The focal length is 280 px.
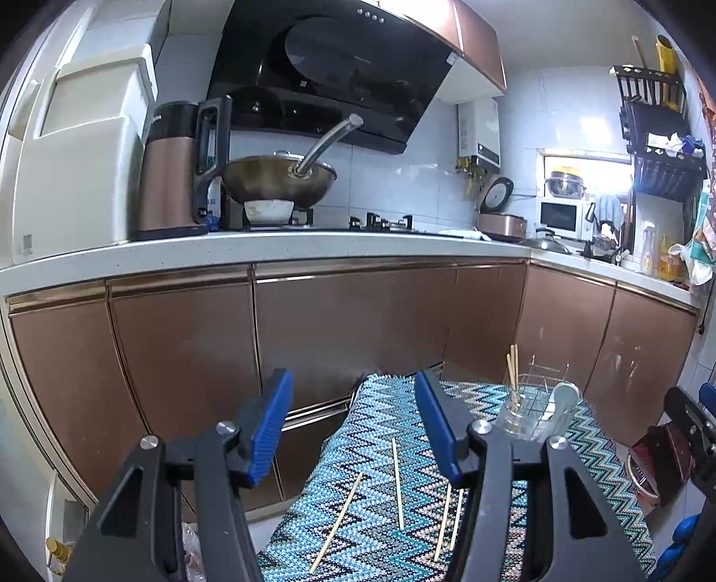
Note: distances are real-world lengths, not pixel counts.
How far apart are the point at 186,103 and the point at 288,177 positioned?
0.988 feet

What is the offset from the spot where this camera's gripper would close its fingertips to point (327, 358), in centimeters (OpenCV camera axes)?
(-5.8, 8.7, 44.7)

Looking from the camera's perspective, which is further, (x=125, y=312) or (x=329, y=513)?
(x=125, y=312)

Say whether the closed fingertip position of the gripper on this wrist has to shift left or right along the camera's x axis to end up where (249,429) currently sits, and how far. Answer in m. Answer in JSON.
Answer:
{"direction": "left", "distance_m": 0.035}

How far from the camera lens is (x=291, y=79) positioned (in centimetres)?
65.8

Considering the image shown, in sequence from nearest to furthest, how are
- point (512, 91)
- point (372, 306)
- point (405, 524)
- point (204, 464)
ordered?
1. point (204, 464)
2. point (405, 524)
3. point (372, 306)
4. point (512, 91)

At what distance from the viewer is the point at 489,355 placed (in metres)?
1.046

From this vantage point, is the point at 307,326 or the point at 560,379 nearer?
the point at 307,326

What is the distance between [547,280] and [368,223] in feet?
2.743

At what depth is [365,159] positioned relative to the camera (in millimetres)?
1123

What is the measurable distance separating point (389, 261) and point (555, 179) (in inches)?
58.66

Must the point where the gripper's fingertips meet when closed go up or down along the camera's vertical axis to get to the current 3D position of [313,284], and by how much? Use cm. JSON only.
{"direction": "up", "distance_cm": 6.8}

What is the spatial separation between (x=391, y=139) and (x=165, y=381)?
1216 mm

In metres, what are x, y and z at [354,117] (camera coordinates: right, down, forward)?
(-0.001, -0.313, 0.393)

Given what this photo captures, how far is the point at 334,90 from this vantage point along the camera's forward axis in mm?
750

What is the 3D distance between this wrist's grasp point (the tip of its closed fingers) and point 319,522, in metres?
0.304

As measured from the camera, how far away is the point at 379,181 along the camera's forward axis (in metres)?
1.196

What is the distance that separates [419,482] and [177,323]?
0.463 metres

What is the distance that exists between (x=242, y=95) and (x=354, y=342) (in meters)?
0.847

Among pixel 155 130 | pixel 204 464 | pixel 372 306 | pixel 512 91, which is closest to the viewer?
pixel 204 464

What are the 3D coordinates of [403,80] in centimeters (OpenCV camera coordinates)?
(19.0, -85.4, 79.4)

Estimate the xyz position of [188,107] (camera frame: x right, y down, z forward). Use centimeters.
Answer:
(-29.6, -34.6, 33.0)

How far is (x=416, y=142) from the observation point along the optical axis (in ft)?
4.119

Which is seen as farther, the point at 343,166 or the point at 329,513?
the point at 343,166

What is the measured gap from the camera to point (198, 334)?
40.9cm

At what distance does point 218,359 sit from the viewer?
0.440m

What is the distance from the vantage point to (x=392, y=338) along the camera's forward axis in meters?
0.673
